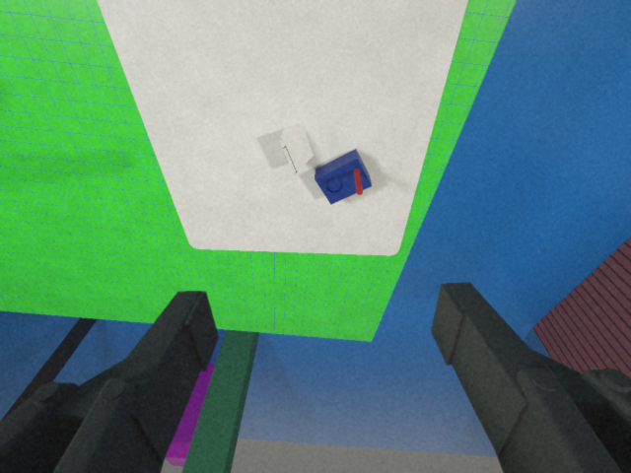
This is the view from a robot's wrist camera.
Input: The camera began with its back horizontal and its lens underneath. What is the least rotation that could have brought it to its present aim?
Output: 41 deg
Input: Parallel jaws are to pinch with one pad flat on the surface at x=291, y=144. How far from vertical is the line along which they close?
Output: 61 deg
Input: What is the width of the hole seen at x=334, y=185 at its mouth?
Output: 25 mm
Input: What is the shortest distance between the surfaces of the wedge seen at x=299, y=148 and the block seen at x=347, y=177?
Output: 21 mm
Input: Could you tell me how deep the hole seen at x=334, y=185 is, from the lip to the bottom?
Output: 5 mm
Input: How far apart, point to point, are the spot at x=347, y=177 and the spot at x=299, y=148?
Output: 80 mm
